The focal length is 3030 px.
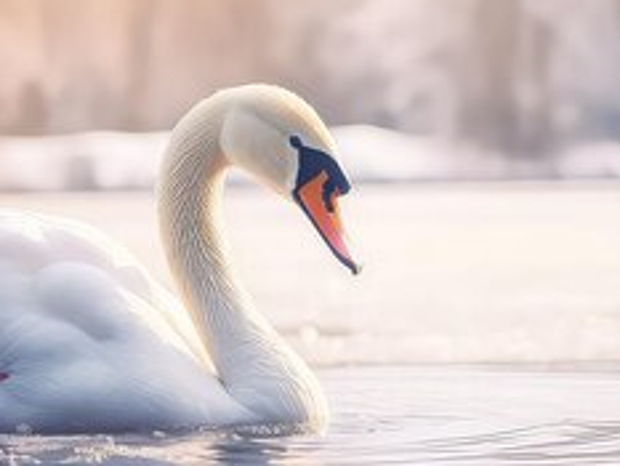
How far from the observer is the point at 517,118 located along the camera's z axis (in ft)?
96.0

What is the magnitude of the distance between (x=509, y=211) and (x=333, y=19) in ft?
29.6

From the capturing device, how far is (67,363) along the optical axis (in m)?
7.79

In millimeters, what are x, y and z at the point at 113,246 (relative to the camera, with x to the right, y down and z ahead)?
(-540, 37, 8321)

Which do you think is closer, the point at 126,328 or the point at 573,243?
the point at 126,328

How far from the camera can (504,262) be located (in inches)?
666

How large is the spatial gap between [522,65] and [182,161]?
68.9 feet

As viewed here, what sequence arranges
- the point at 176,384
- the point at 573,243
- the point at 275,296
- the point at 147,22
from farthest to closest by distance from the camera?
1. the point at 147,22
2. the point at 573,243
3. the point at 275,296
4. the point at 176,384

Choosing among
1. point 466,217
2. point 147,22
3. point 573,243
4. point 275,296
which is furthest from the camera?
point 147,22

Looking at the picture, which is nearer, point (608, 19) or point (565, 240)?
point (565, 240)

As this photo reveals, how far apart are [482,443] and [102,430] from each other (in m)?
0.98

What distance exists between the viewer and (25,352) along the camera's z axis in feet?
25.6

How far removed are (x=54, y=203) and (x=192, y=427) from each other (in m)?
17.4

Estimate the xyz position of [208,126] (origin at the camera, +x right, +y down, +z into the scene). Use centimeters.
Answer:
(-29, -31, 884)

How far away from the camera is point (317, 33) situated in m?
31.7

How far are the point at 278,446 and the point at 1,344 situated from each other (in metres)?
0.80

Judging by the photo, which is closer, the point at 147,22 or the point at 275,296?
the point at 275,296

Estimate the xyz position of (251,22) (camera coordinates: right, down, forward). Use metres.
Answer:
(-0.53, -1.90, 27.40)

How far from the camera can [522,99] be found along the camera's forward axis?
2943 centimetres

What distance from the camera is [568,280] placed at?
15.1m

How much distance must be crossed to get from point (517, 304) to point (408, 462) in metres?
6.38

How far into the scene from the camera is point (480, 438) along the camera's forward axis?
307 inches

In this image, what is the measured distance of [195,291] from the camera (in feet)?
28.2
